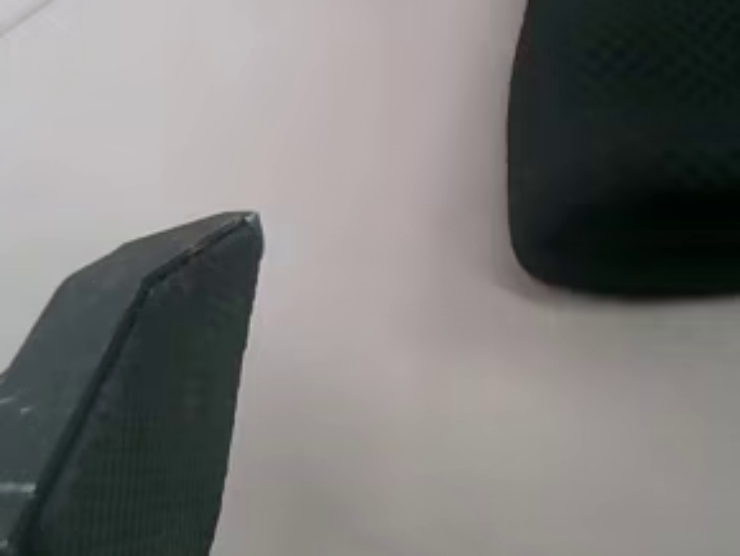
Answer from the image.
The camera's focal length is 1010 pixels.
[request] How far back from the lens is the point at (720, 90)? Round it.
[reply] About 15 centimeters.
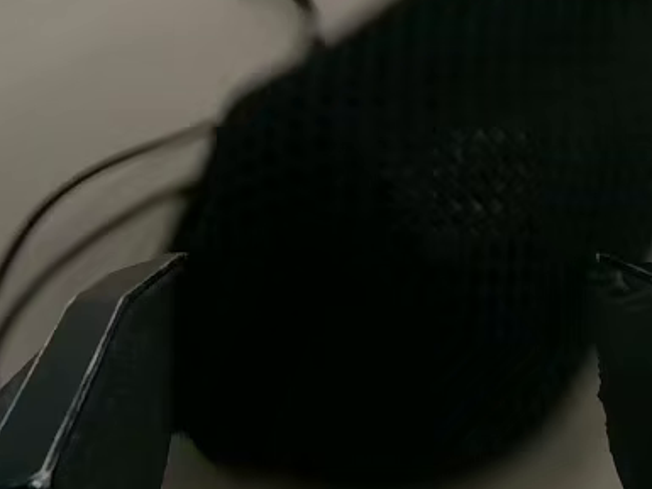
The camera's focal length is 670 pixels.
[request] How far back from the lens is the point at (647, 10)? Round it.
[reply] About 11 centimeters.
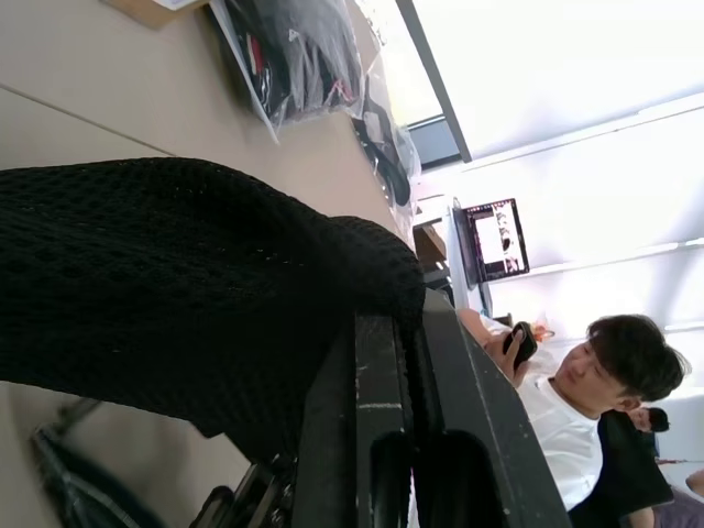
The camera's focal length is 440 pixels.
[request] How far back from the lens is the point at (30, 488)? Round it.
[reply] About 14 centimeters.
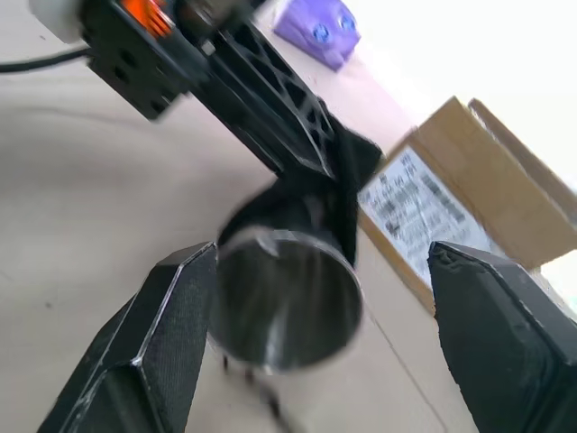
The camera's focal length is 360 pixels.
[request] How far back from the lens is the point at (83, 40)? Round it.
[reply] About 11 centimeters.
